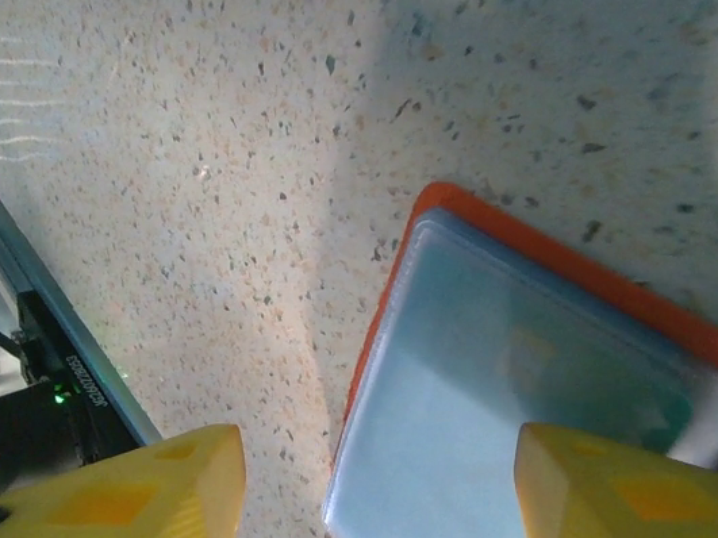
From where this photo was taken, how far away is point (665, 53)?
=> 7.8 centimetres
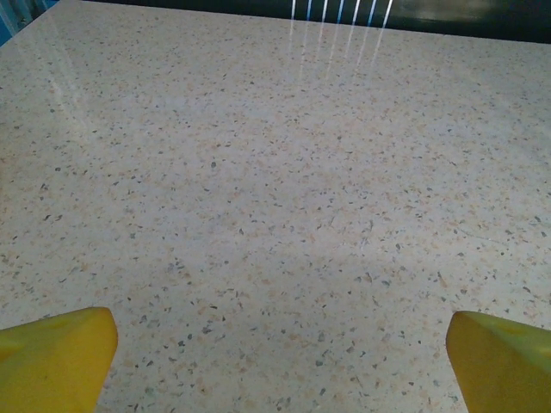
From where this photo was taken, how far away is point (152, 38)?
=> 33.6 centimetres
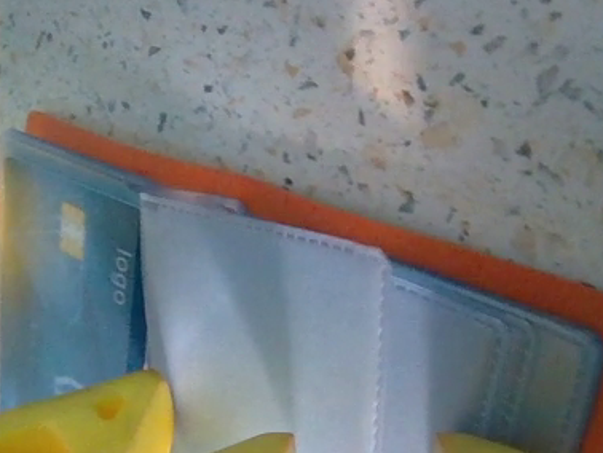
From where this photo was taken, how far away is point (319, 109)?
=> 10.5 centimetres
